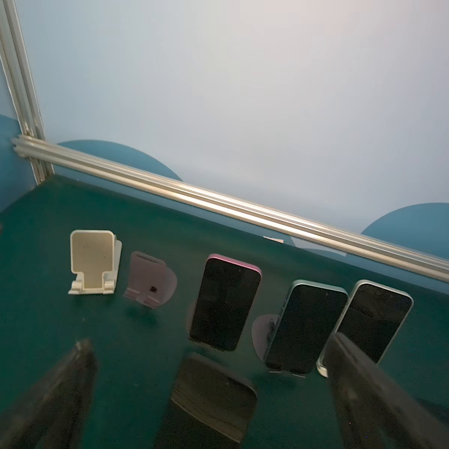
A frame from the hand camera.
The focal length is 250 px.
> Toward which side of the photo does the bare mauve plastic stand at [153, 278] have to be moved to sit in line with the gripper?
right
> Would you say the dark phone at [230, 279] sits to the right of the claw? Reply YES or NO.
YES
